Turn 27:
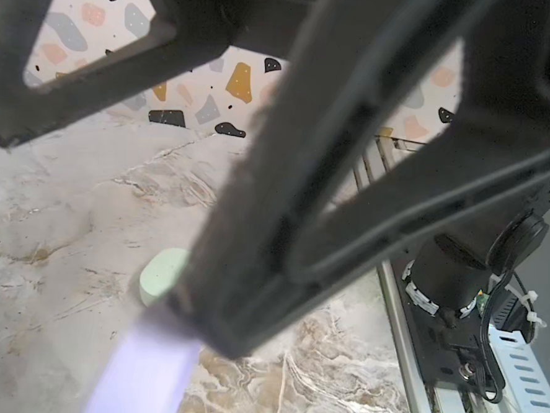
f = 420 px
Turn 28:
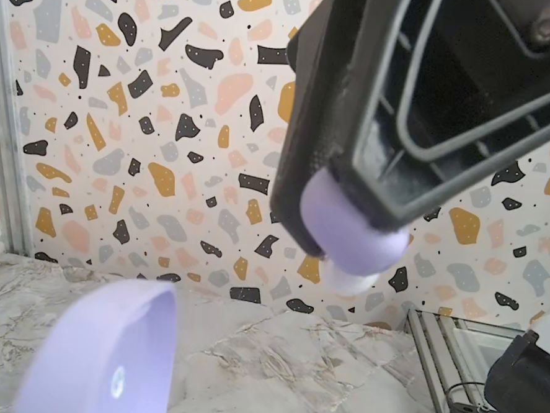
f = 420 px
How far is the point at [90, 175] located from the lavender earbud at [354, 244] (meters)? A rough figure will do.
Looks like 0.74 m.
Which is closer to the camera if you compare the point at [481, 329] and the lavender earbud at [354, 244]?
The nearer one is the lavender earbud at [354, 244].
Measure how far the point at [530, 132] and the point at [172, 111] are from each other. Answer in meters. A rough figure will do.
~0.65 m
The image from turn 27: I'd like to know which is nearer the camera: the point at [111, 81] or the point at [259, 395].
It looks like the point at [111, 81] is nearer.
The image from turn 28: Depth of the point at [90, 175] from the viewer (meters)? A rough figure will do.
I'd estimate 0.73 m.
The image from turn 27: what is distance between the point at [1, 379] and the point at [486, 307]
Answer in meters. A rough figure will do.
0.41 m or so.
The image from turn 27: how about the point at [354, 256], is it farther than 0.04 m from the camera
Yes.
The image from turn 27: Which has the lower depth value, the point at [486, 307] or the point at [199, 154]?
Should be the point at [486, 307].
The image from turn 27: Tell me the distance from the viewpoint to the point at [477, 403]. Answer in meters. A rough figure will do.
Maybe 0.34 m.
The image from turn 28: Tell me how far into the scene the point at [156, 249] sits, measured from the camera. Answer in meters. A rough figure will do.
Its depth is about 0.75 m.
